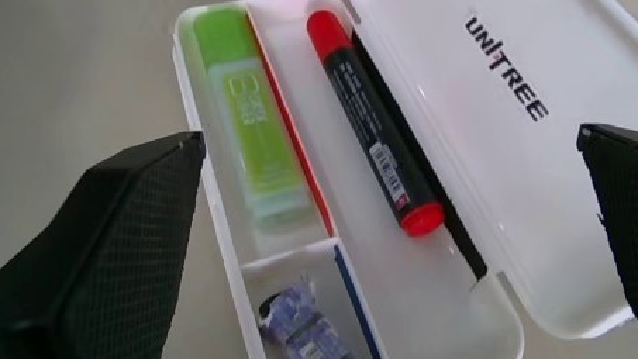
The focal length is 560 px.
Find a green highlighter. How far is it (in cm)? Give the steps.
Pixel: (272, 185)
Edge pixels: (222, 124), (276, 106)
Size in pixels = sqrt((276 - 222)^2 + (124 - 106)^2) = 57 px
True size: about 2.3 cm
Distance from the camera = focal length * true size / size in pixels = 560 * 2.3 / 57 = 22.6 cm
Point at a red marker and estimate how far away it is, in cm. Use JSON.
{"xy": [417, 210], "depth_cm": 21.0}
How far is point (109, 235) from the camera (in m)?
0.07
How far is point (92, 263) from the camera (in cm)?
6.2
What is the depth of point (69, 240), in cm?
6.5
